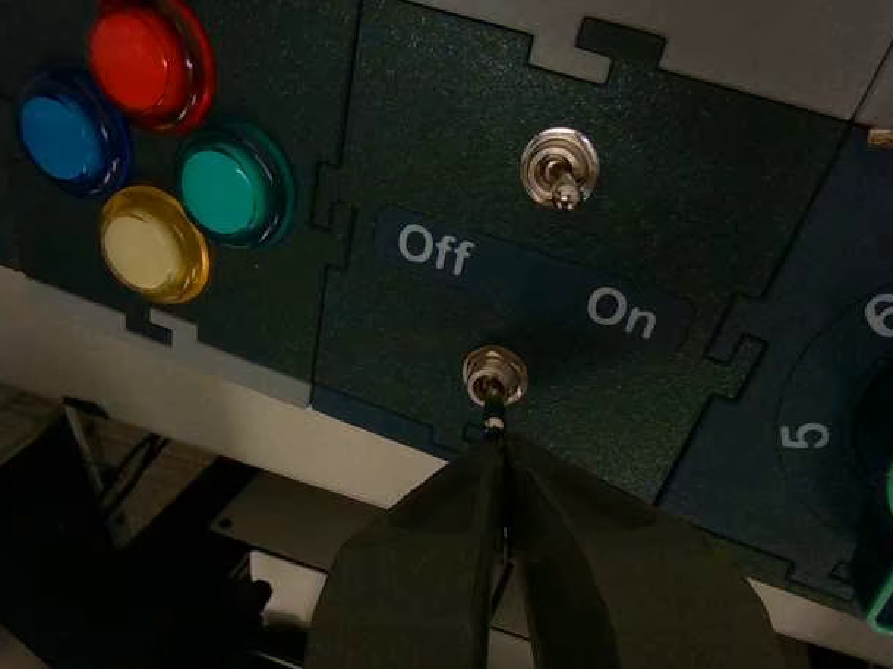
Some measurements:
The true width of the top switch at (561, 167) is 0.6 inches.
Measured from the camera, the top switch at (561, 167) is 5.0 inches away.
